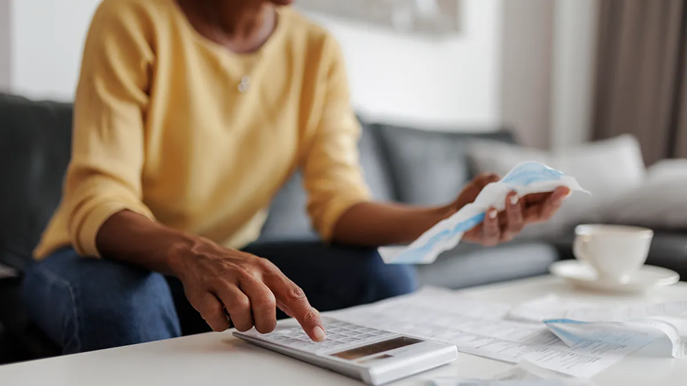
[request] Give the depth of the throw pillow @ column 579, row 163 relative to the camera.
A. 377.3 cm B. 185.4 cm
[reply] B.
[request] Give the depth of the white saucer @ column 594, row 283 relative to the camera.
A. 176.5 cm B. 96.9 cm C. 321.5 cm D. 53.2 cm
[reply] B.
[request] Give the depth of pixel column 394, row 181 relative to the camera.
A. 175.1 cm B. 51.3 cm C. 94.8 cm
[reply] A.
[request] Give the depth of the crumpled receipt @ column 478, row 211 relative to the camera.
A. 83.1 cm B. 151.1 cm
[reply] A.
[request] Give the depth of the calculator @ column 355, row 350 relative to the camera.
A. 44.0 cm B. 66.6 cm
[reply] B.
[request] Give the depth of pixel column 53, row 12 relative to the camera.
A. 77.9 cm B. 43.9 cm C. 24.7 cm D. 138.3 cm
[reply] D.
